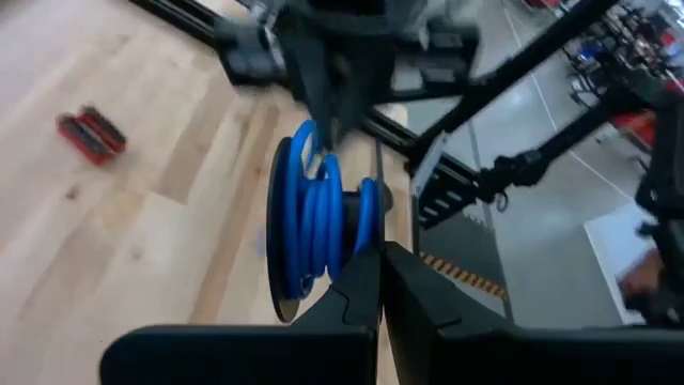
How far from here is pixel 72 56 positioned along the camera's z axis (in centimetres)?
47.8

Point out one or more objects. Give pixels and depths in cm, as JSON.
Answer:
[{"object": "small black spool", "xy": [280, 246], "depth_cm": 11.4}]

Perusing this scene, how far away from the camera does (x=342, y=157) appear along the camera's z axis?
69.3 cm

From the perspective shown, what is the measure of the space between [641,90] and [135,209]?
0.846m

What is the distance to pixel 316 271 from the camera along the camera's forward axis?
0.392ft

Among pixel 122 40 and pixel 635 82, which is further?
pixel 635 82

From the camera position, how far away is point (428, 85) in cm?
26.4

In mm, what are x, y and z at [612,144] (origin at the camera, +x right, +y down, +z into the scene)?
(3821, -716, 4867)

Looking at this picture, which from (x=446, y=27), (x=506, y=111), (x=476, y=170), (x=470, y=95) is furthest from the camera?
(x=506, y=111)

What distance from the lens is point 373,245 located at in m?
0.099

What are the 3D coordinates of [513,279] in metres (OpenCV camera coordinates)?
(1.130, 0.562, 2.296)

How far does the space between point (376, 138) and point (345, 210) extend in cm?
68.3

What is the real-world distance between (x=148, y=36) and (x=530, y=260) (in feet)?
8.866

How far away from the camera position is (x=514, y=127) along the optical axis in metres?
3.497

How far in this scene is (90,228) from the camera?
1.282ft

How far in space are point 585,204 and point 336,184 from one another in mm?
4375

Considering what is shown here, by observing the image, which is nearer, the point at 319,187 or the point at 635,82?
the point at 319,187

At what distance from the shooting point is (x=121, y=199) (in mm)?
424
